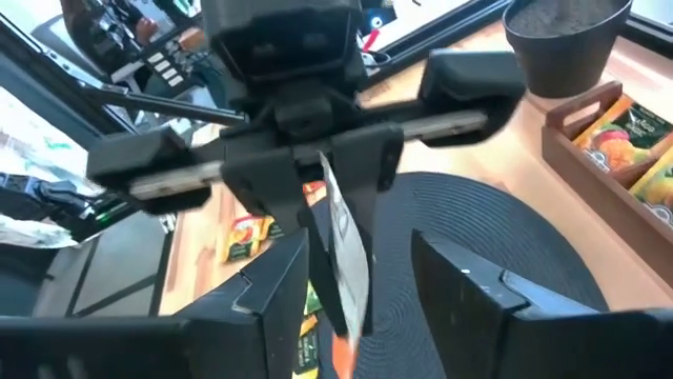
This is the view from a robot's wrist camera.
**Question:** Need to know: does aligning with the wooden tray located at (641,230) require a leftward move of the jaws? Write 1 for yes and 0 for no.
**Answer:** 0

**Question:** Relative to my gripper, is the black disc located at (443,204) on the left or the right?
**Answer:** Right.

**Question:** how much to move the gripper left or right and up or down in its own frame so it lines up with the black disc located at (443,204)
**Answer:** Right 11.5 cm, down 9.9 cm.

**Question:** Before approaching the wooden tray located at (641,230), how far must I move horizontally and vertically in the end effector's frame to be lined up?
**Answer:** Right 23.2 cm, down 6.8 cm.

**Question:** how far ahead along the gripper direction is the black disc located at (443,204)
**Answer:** 26.8 cm.

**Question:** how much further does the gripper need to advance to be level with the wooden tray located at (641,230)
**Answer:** 14.4 cm.

